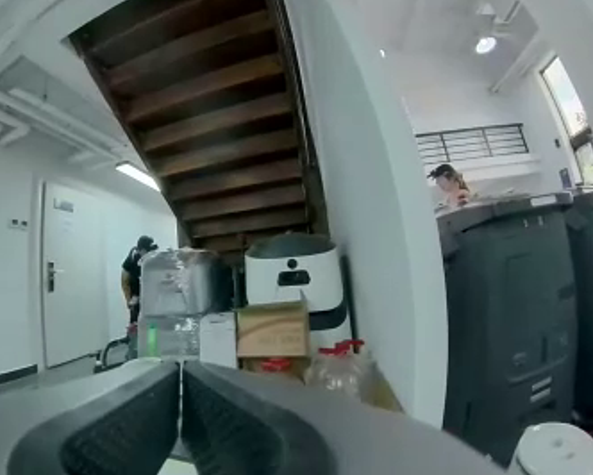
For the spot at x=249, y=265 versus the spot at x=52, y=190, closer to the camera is the spot at x=249, y=265.
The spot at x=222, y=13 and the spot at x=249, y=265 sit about 1.50 m from each other.
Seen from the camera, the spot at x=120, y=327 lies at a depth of 2.83 m.
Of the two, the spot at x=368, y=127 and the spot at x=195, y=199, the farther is the spot at x=195, y=199.
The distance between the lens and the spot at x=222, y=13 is 1.29 m.
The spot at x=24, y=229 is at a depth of 1.63 m.
